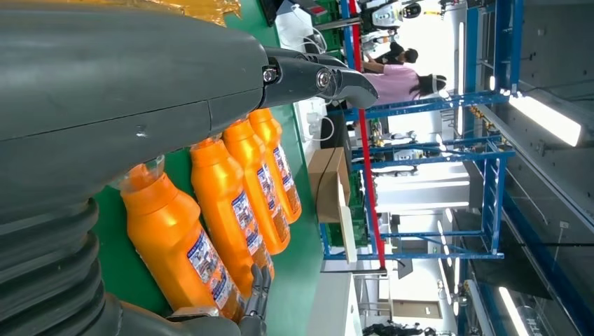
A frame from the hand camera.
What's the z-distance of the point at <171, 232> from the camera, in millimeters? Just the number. 320
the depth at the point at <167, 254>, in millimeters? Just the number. 321
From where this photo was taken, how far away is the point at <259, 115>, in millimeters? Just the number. 601
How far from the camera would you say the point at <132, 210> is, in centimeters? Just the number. 31.0
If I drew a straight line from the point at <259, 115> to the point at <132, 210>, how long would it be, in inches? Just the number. 13.4
